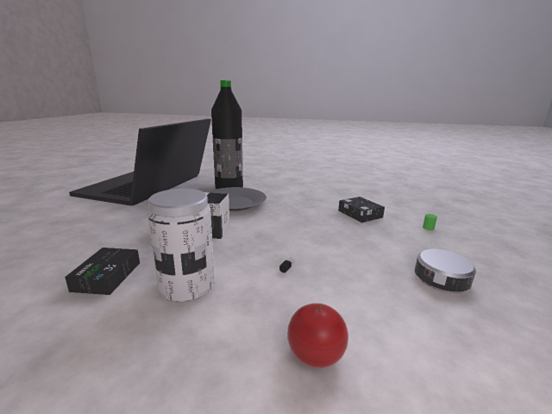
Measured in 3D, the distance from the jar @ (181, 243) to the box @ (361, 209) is 18.1 inches.
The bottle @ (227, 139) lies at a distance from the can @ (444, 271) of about 24.9 inches.
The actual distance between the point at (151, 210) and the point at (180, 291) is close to 4.7 inches.
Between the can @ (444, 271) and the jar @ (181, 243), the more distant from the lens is the can.
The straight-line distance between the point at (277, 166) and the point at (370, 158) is 19.3 inches.
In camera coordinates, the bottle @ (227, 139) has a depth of 33.5 inches.
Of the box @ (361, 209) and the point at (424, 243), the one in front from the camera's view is the point at (424, 243).
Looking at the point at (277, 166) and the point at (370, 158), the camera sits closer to the point at (277, 166).
